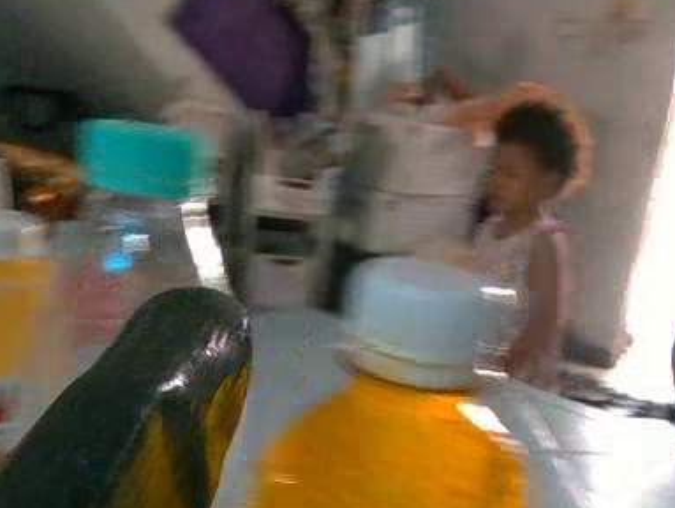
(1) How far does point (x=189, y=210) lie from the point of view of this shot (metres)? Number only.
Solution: 0.195
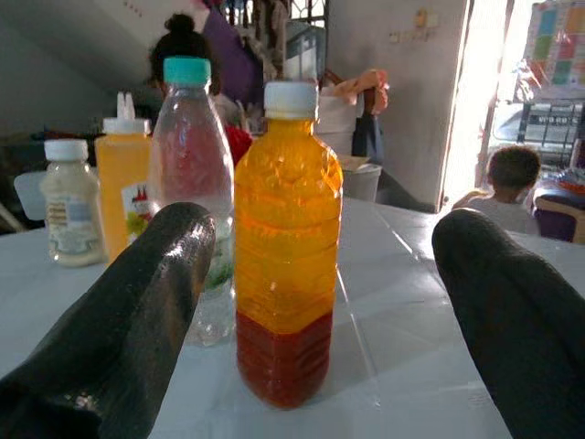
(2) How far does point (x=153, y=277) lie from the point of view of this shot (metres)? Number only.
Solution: 0.066
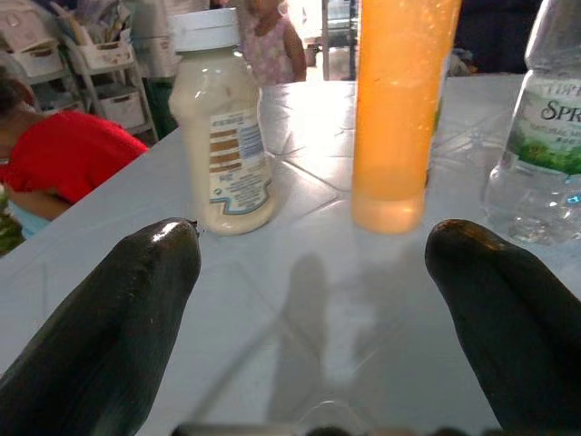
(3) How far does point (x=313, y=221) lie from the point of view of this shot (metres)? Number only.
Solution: 0.273
